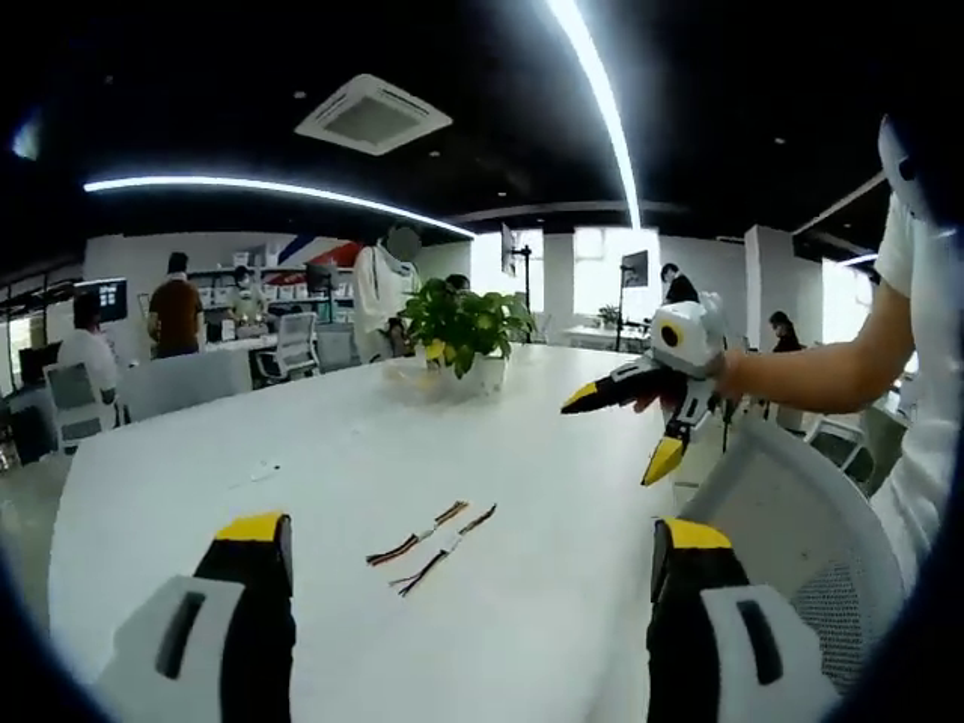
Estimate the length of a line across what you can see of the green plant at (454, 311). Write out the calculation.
Real size ≈ 31.5 cm
Endpoints: (425, 284), (506, 359)
Apparent size = sqrt((506 - 425)^2 + (359 - 284)^2) = 110 px
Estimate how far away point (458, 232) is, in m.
5.777
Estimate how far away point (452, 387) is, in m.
0.862
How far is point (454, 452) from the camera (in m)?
0.557
